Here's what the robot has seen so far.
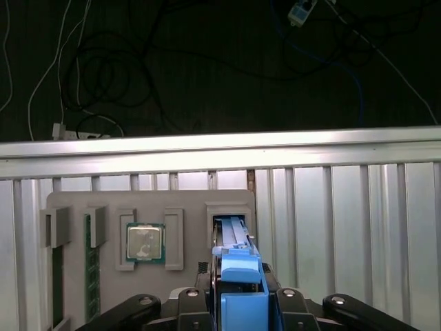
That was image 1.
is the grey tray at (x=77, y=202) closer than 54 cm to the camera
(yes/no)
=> yes
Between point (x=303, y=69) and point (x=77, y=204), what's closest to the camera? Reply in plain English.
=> Point (x=77, y=204), by the look of it.
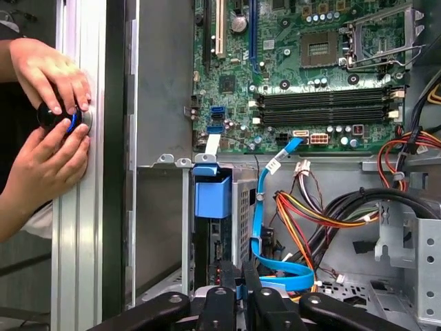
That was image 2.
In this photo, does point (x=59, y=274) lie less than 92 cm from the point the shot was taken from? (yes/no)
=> yes
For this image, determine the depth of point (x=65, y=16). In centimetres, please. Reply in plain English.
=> About 45.8 cm.
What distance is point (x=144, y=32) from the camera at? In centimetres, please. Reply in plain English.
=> It's 26.2 cm away.
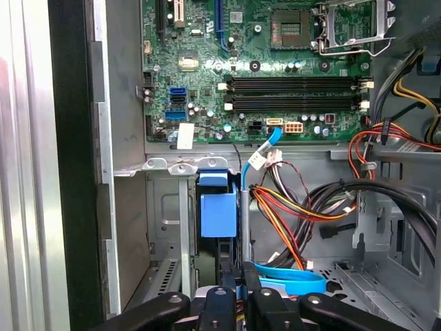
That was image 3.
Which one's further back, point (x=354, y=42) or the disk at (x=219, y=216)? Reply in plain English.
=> Point (x=354, y=42).
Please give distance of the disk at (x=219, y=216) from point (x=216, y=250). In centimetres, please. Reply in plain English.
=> Just about 2.4 cm.
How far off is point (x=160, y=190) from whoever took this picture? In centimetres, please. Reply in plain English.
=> Depth: 31.7 cm.
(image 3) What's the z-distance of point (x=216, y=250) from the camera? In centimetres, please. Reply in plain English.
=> Around 16.9 cm.
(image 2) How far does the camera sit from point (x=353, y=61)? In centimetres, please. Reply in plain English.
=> 29.7 cm or so.
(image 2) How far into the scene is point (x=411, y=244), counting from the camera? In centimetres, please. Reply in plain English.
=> I'd estimate 24.7 cm.
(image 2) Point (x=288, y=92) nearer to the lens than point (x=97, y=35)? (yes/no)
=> yes
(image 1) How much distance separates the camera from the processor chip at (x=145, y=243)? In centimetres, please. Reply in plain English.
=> Maybe 25.9 cm.
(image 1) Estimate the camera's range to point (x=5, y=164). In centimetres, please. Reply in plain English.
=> About 27.6 cm.
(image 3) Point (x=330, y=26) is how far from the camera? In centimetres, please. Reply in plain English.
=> Roughly 28.1 cm.
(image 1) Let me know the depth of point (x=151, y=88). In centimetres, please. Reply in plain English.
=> That's 110.7 cm.
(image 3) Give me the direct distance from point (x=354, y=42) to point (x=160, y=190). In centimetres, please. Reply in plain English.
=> It comes to 25.8 cm.
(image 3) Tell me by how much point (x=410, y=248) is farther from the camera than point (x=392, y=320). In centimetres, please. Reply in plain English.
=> By about 7.6 cm.
